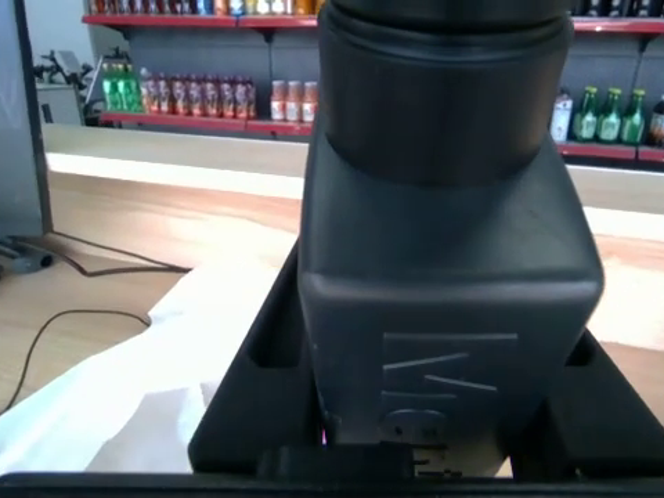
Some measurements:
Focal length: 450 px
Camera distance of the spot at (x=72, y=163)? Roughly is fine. The camera is 18 inches from the spot at (x=72, y=163).
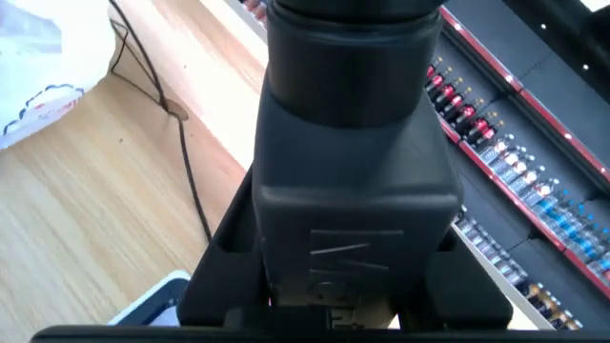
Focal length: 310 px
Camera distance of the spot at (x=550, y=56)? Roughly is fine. The camera is 61 inches from the spot at (x=550, y=56).
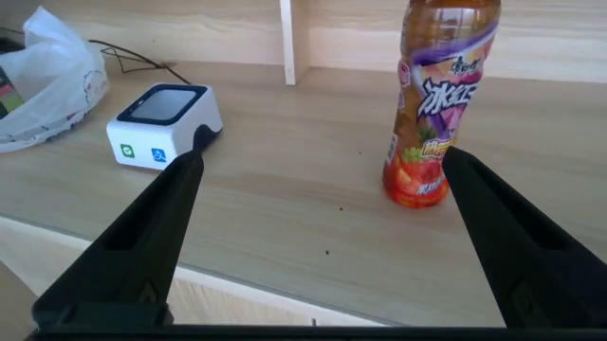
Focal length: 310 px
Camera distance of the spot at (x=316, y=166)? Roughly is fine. The camera is 14 inches from the spot at (x=316, y=166).
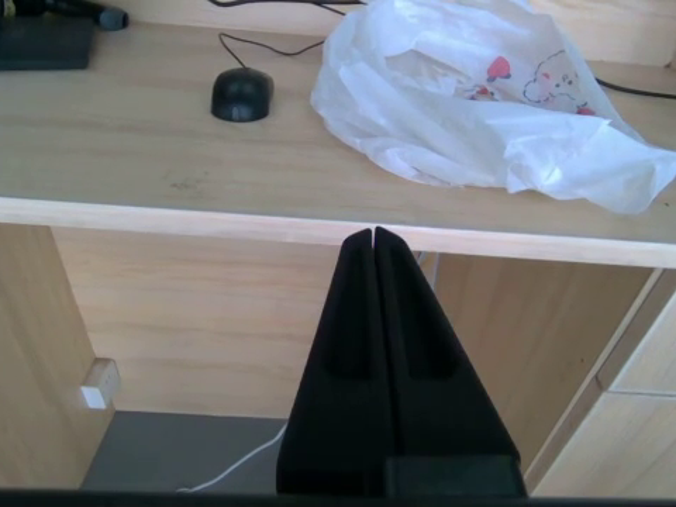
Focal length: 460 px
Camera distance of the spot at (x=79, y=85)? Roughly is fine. The camera is 18 inches from the spot at (x=79, y=85).
